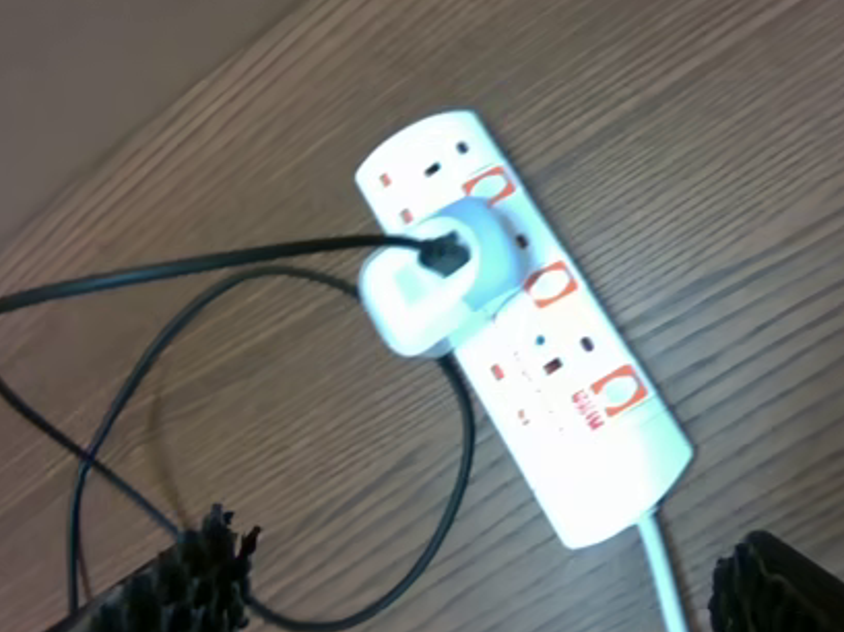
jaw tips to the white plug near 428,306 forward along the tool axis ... 0.182 m
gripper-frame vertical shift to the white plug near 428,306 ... down 0.040 m
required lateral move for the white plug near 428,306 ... left
